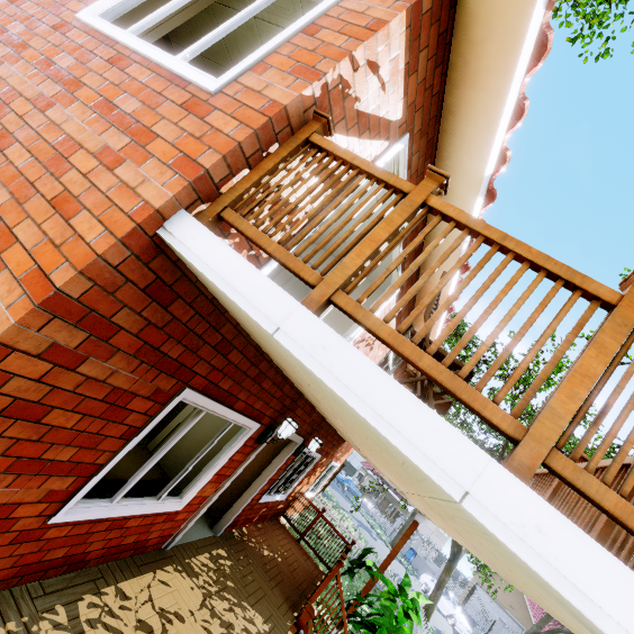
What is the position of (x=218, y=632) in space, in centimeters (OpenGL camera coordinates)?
(-121, -391, -455)

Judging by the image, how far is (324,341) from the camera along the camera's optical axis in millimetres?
1598

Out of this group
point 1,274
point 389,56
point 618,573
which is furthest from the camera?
point 389,56

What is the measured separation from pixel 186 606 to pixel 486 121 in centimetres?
634

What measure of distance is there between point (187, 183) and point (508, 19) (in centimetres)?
265

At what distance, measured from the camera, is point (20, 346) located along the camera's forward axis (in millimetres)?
1928

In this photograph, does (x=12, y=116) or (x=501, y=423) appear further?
(x=12, y=116)

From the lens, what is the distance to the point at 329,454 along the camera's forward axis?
10.3m

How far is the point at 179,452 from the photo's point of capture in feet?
18.1

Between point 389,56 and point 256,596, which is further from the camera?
point 256,596

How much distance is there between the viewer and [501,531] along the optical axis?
1189mm

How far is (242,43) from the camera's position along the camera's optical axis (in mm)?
5319

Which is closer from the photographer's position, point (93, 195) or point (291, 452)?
point (93, 195)

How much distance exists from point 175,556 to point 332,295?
524cm

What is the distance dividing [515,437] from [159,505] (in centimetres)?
415

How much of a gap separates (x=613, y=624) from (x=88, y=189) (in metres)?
3.01

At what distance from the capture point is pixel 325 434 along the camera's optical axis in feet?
27.4

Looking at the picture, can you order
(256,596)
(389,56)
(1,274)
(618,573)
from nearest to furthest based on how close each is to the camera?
(618,573), (1,274), (389,56), (256,596)

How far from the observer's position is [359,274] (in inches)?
73.4

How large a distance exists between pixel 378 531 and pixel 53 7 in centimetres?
4037

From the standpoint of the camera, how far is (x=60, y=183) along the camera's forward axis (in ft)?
7.37

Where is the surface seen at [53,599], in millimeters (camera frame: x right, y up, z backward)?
(-2308, -2485, -3286)

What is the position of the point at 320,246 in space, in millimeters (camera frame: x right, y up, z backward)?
(25, 378, -1933)
